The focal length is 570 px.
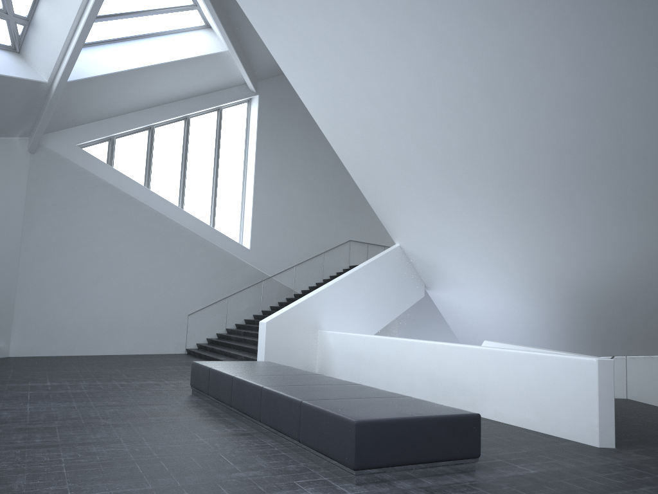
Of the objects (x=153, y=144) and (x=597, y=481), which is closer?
(x=597, y=481)

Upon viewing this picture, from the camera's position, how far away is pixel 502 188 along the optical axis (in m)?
10.7

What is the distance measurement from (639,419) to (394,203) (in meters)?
7.85

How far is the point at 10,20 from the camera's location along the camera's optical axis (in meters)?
13.1

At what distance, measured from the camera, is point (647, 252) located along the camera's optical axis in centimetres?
895

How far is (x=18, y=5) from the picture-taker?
13.0m

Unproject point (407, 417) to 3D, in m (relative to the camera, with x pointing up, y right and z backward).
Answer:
(-1.61, 0.75, -5.41)

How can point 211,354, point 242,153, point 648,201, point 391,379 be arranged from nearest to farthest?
1. point 648,201
2. point 391,379
3. point 211,354
4. point 242,153

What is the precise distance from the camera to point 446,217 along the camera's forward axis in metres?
13.5

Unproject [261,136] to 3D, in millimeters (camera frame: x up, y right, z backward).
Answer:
(4150, -2528, -21457)

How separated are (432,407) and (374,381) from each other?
5.81m

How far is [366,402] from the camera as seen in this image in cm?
617

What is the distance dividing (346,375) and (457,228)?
14.2ft

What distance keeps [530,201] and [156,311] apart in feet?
40.6

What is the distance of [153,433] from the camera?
6.80m

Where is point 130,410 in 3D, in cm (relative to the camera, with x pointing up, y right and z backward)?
(-236, -287, -822)

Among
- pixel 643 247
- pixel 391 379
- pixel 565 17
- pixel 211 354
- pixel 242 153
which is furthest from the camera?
pixel 242 153

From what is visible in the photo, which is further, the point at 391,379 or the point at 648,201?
the point at 391,379

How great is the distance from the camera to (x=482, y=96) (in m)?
8.97

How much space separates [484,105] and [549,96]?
53.0 inches

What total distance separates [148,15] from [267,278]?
31.8ft

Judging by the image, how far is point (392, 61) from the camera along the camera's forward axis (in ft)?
33.1

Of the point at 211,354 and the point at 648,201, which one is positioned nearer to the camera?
the point at 648,201
